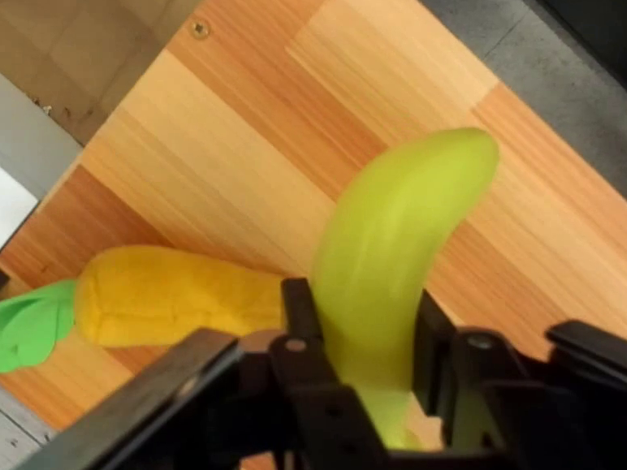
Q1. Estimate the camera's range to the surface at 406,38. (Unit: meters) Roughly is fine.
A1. The depth is 0.26m.

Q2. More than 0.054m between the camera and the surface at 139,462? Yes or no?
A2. Yes

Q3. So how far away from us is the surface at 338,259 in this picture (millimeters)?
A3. It's 159mm away.

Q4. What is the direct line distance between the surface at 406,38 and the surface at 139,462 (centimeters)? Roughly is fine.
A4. It's about 21cm.

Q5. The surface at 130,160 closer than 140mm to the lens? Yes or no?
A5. No

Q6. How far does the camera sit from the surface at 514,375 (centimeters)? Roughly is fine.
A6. Somewhere near 12cm.

